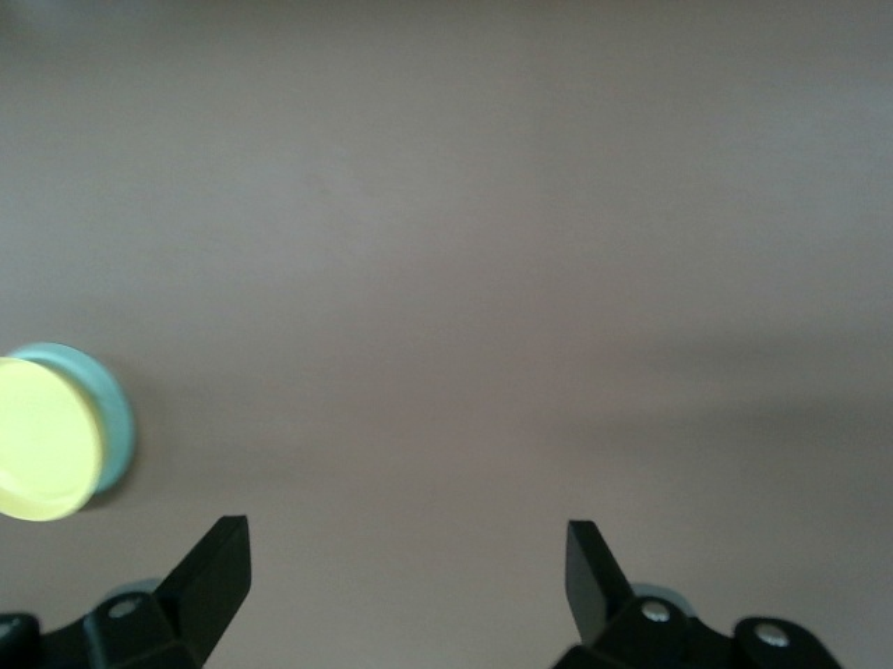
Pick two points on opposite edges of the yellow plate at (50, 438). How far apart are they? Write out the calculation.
Real size ≈ 16.3 cm
Opposite edges: (51, 371), (51, 519)
Size in the image = 519 - 371 = 148 px
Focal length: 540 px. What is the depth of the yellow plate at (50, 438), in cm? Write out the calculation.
Distance = focal length * real size / size in the image = 540 * 16.3 / 148 = 59.5 cm
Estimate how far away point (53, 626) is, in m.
0.664
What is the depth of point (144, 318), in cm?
58.1
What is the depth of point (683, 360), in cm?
50.8
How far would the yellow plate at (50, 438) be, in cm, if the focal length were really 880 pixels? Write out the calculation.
Distance = focal length * real size / size in the image = 880 * 16.3 / 148 = 96.9 cm
